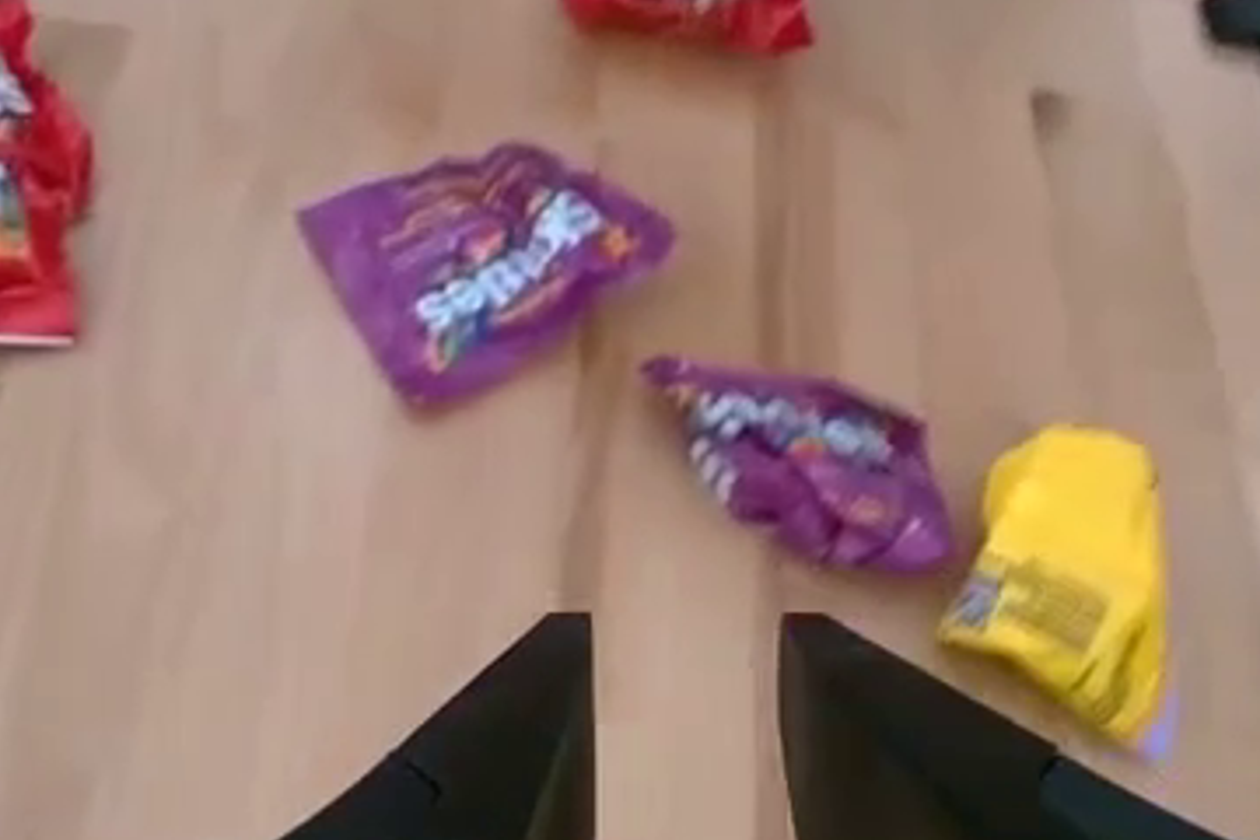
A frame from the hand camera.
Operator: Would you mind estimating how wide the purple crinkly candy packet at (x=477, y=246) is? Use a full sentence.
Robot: In reality, the purple crinkly candy packet at (x=477, y=246) is 2.9 inches wide.
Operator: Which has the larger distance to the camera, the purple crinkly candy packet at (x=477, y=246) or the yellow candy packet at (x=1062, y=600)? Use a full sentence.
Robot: Comparing how far the purple crinkly candy packet at (x=477, y=246) and the yellow candy packet at (x=1062, y=600) are from the camera, the farther is the purple crinkly candy packet.
